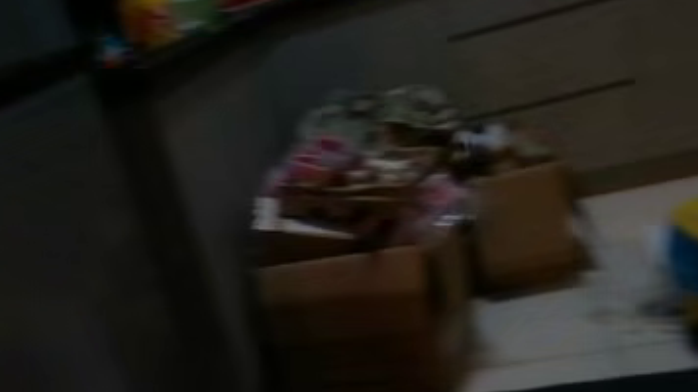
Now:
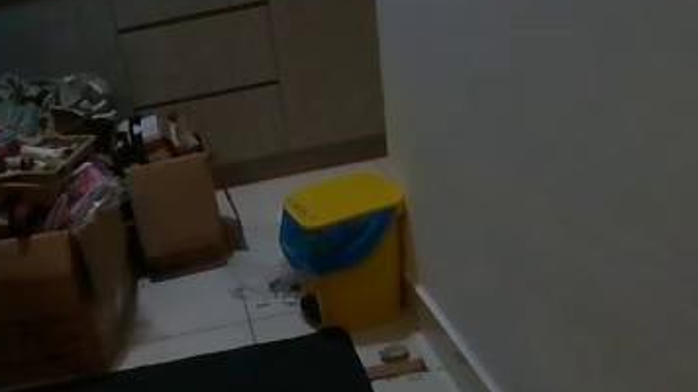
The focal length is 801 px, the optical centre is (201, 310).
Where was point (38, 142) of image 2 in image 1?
[380, 155]
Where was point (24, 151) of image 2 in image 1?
[367, 165]
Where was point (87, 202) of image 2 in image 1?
[437, 216]
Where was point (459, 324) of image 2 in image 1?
out of view
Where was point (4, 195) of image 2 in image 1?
[351, 209]
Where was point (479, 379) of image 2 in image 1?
out of view
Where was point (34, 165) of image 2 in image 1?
[379, 178]
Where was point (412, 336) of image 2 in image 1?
out of view
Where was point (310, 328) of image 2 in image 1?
out of view
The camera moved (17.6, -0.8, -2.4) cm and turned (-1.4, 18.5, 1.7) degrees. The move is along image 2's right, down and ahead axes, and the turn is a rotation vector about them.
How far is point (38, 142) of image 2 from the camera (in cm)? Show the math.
Same point in image 1: (380, 155)
Lens distortion: small
Without the rotation = (380, 155) rotated by (1.4, -18.5, -1.7) degrees = (114, 136)
Parallax in x = 114 - 38 = 76 px
Pixels from centre = 114 - 201 = -87 px
Depth = (focal length * move right - pixels from centre * move ahead) / parallax = (801 * 17.6 - (-87) * (-2.4)) / 76 = (14097.6 - 208.8) / 76 = 13888.8 / 76 = 182.7 cm
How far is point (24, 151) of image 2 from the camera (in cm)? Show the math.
Same point in image 1: (367, 165)
Lens distortion: small
Without the rotation = (367, 165) rotated by (1.4, -18.5, -1.7) degrees = (101, 146)
Parallax in x = 101 - 24 = 77 px
Pixels from centre = 101 - 201 = -100 px
Depth = (focal length * move right - pixels from centre * move ahead) / parallax = (801 * 17.6 - (-100) * (-2.4)) / 77 = (14097.6 - 240) / 77 = 13857.6 / 77 = 180.0 cm
